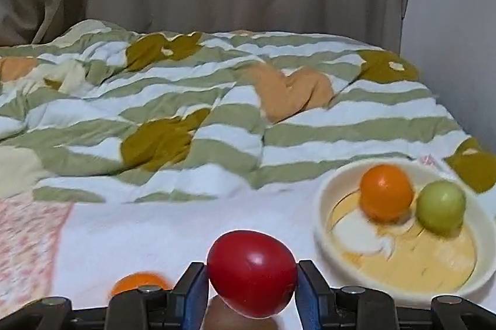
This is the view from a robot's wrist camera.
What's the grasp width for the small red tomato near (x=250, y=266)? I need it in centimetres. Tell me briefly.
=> Around 3.2 centimetres across.
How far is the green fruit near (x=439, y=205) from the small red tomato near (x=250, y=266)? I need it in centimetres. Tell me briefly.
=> Just about 33.8 centimetres.
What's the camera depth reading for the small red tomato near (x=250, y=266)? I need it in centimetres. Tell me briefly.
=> The depth is 14.0 centimetres.
